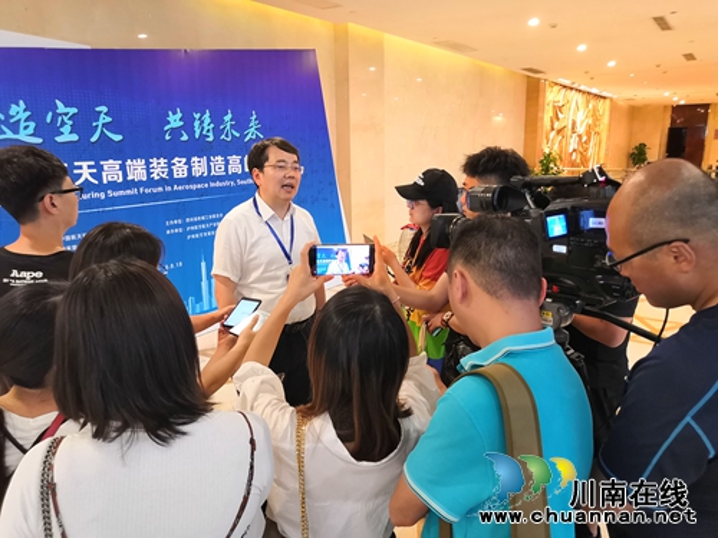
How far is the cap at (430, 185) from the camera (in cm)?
220.0
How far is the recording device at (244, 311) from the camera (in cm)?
193.7
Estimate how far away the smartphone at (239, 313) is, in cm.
193.7
